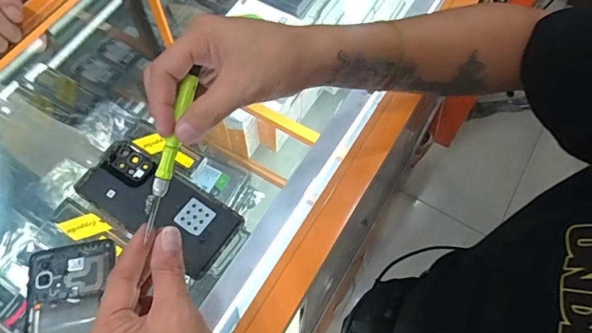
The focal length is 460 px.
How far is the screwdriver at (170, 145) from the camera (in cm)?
32.1
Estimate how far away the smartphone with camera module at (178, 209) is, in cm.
43.0
